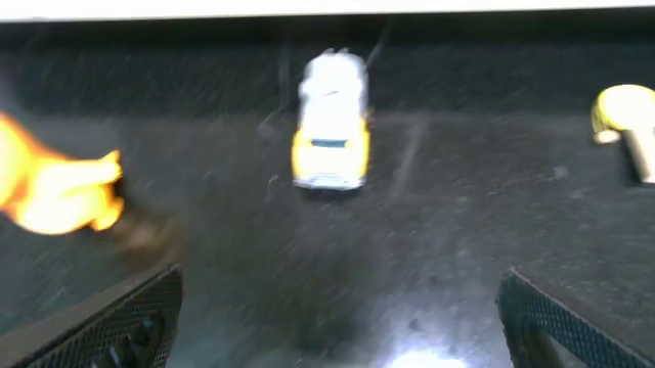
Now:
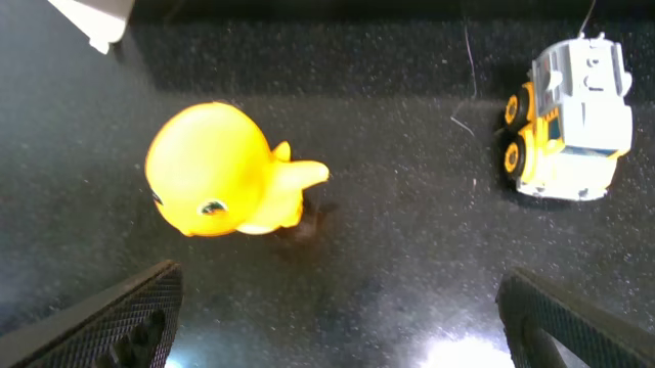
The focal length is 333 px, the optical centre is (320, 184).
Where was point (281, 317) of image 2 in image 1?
hidden
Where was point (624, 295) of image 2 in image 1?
[384, 266]
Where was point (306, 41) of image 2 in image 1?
[147, 65]
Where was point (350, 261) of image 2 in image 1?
[157, 255]
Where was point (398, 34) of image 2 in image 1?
[227, 57]
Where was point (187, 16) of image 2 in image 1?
[43, 46]
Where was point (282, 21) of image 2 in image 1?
[129, 49]
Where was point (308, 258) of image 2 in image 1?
[120, 255]
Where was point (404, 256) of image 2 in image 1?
[205, 247]
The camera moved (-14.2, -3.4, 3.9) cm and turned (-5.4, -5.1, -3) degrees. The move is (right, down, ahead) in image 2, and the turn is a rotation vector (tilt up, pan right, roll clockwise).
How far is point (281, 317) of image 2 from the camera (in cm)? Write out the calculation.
Match in image 1: hidden, so can't triangulate
Depth by eye: about 26.0 cm
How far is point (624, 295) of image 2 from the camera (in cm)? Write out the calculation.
Match in image 1: (384, 266)
Lens distortion: small
Without the rotation = (384, 266) rotated by (5.4, 5.1, 3) degrees = (410, 239)
Disparity in x = 410 - 624 = -214 px
Pixels from centre = 410 - 320 = 90 px
Depth = (focal length * move right - pixels from centre * move ahead) / disparity = (333 * (-14.2) - 90 * 3.9) / (-214) = (-4728.6 - 351) / (-214) = -5079.6 / (-214) = 23.7 cm
